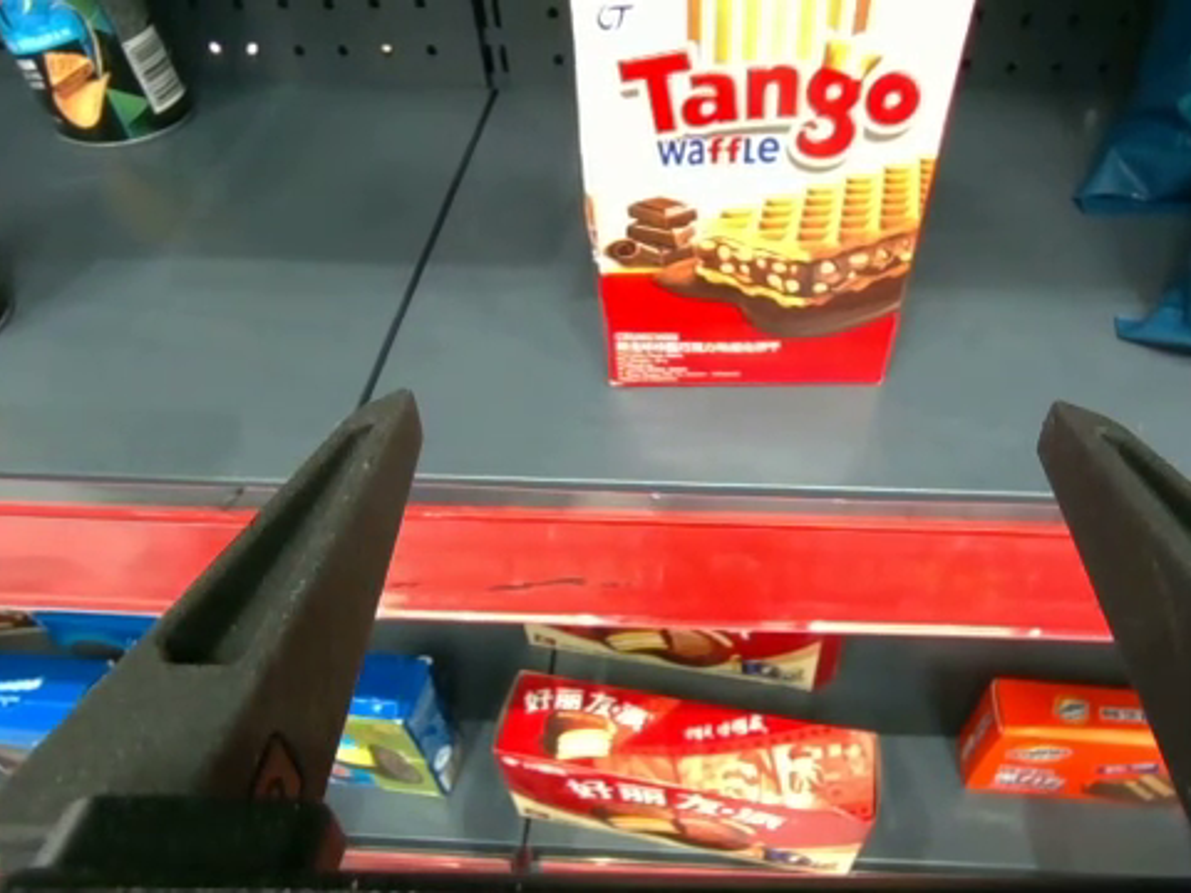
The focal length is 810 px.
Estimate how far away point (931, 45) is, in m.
0.203
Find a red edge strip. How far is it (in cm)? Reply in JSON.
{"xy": [564, 566], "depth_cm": 25.5}
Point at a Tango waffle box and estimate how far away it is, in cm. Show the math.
Pixel: (762, 102)
Opposite edges: (586, 192), (929, 192)
Apparent size = 929 - 586 = 343 px
Physical size ≈ 9.8 cm
Distance = focal length × physical size / apparent size = 810 × 9.8 / 343 = 23.1 cm
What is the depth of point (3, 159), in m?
0.389
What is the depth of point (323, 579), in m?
0.088
